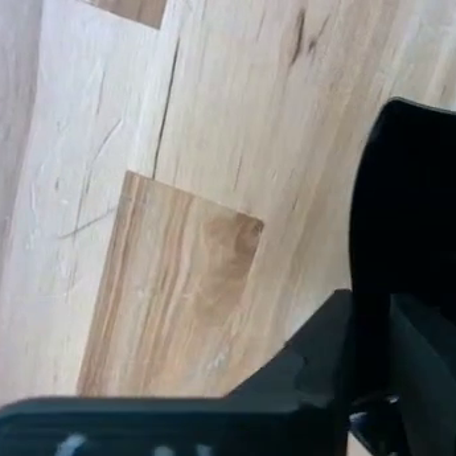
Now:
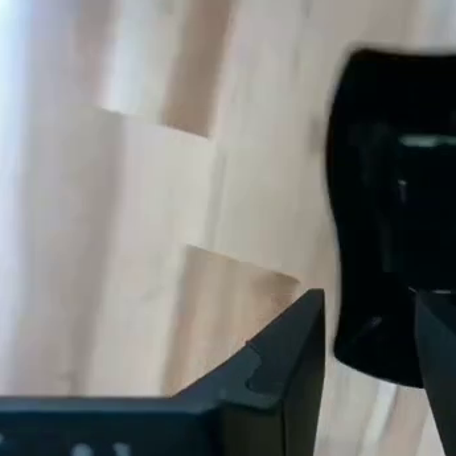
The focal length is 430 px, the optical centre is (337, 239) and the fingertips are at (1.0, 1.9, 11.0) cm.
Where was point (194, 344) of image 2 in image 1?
[132, 294]
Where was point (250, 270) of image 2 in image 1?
[206, 208]
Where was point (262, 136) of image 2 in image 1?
[228, 33]
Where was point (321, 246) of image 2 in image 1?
[296, 183]
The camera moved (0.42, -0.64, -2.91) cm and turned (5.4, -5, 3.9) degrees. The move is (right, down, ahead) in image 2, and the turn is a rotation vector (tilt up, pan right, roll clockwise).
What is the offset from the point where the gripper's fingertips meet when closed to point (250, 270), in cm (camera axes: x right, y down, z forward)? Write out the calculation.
In image 1: (206, 208)
Lens distortion: small
Without the rotation = (206, 208) rotated by (-5.4, 5, -3.9) degrees = (246, 256)
Parallax in y = 256 - 270 = -14 px
Pixels from centre = 256 - 239 = 17 px
Depth = (focal length * move down - pixels from centre * move ahead) / parallax = (430 * (-0.64) - 17 * (-2.91)) / (-14) = (-275.2 - (-49.47)) / (-14) = -225.73 / (-14) = 16.1 cm
Right of the camera = (x - centre x) * depth / focal length = (250 - 337) * 16.1 / 430 = -3.3 cm
Down from the camera = (y - centre y) * depth / focal length = (270 - 239) * 16.1 / 430 = 1.2 cm
Offset = (right, down, depth) - fingertips = (-3.3, 1.2, 16.1) - (1.0, 1.9, 11.0) = (-4.3, -0.7, 5.1) cm
Between the fingers? no
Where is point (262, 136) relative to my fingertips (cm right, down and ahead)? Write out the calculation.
In image 1: (228, 33)
Lens distortion: small
Without the rotation = (228, 33) rotated by (-5.4, 5, -3.9) degrees = (259, 90)
Parallax in y = 90 - 136 = -46 px
Pixels from centre = 90 - 239 = -149 px
Depth = (focal length * move down - pixels from centre * move ahead) / parallax = (430 * (-0.64) - (-149) * (-2.91)) / (-46) = (-275.2 - 433.59) / (-46) = -708.79 / (-46) = 15.4 cm
Right of the camera = (x - centre x) * depth / focal length = (262 - 337) * 15.4 / 430 = -2.7 cm
Down from the camera = (y - centre y) * depth / focal length = (136 - 239) * 15.4 / 430 = -3.7 cm
Offset = (right, down, depth) - fingertips = (-2.7, -3.7, 15.4) - (1.0, 1.9, 11.0) = (-3.7, -5.6, 4.4) cm
Between the fingers? no
